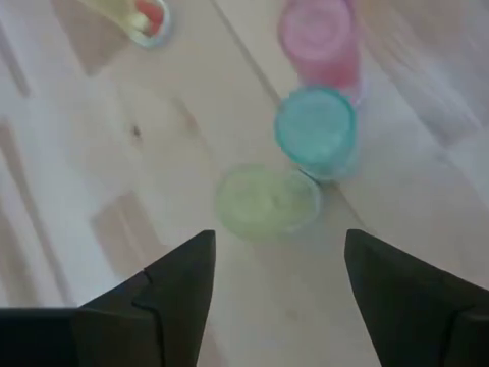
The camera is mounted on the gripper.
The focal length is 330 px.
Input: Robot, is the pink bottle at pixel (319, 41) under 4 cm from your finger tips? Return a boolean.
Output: False
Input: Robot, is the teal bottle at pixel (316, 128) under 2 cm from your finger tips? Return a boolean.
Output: False
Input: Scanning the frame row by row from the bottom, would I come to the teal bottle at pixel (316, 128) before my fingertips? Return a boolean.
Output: False
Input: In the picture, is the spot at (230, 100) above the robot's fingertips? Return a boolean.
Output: True
